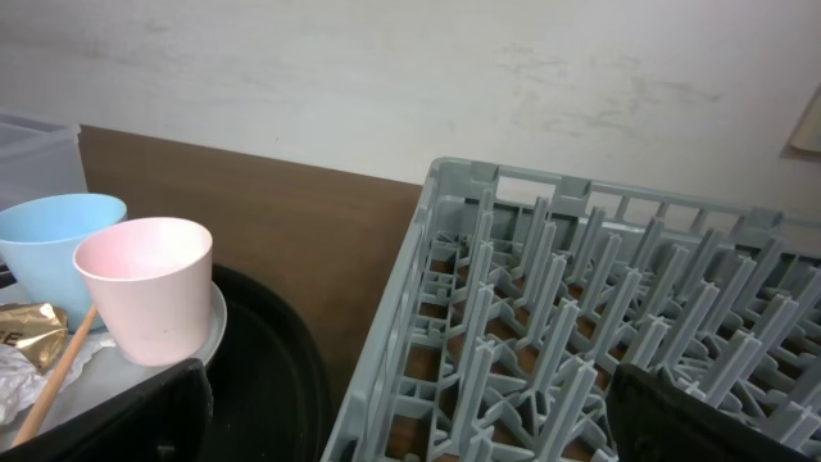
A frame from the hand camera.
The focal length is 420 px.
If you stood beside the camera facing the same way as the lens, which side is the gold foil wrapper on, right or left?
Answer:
left
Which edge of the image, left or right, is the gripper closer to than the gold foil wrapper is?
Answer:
right
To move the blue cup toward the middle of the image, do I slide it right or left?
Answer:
right
